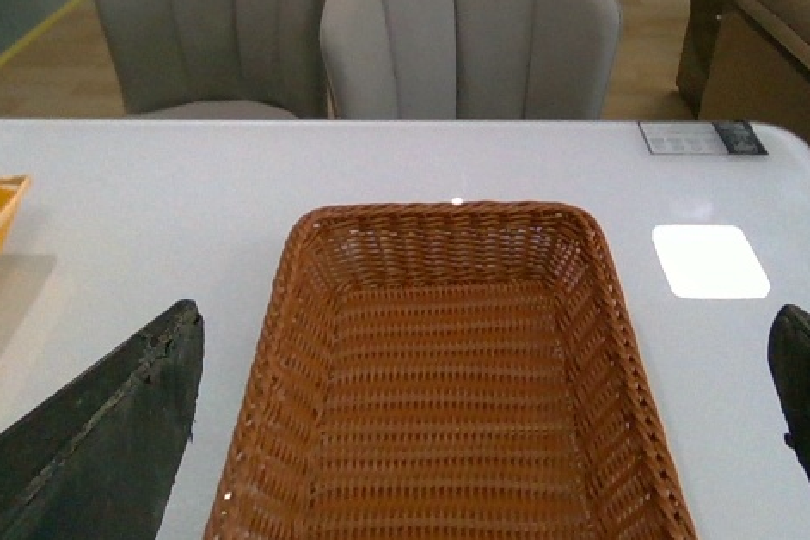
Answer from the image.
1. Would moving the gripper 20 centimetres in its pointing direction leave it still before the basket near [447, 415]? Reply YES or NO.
YES.
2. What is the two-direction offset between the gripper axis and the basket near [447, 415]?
0.4 centimetres to the right / 31.2 centimetres down.
